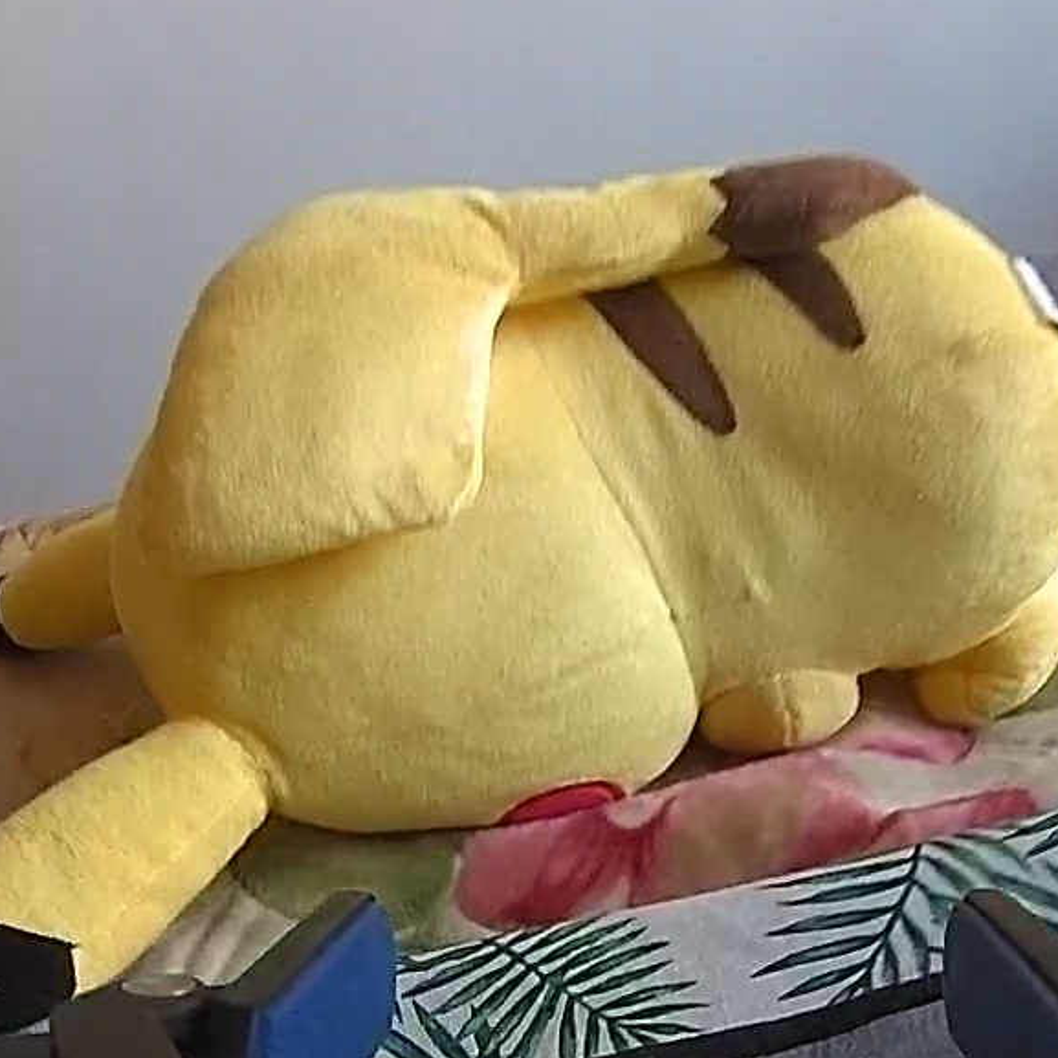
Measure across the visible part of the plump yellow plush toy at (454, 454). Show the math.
Real size ≈ 22.9 cm
Endpoints: (379, 191), (557, 809)
Size in the image = √((557 − 379)² + (809 − 191)²) = 643 px
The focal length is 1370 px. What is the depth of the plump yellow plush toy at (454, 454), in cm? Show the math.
Depth = focal length × real size ÷ size in the image = 1370 × 22.9 ÷ 643 = 48.8 cm
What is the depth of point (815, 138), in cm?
144.1
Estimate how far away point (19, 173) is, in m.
1.292
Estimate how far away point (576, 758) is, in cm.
47.6
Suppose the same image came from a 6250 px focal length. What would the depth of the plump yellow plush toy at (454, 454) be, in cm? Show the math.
Depth = focal length × real size ÷ size in the image = 6250 × 22.9 ÷ 643 = 222.6 cm
